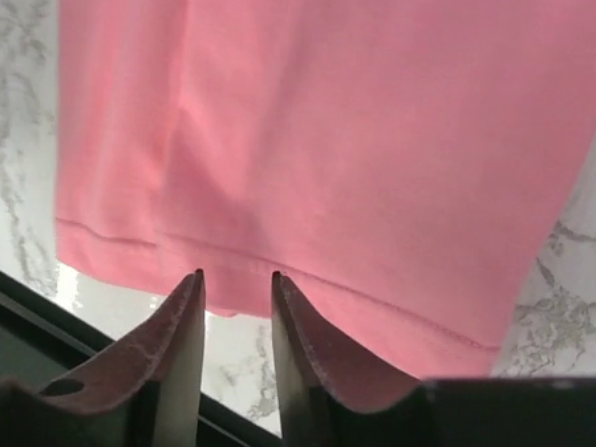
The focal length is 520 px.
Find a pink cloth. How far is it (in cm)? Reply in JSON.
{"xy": [347, 93], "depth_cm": 18.0}
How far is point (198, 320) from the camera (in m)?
0.13
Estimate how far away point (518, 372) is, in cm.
18.7
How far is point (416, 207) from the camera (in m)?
0.18
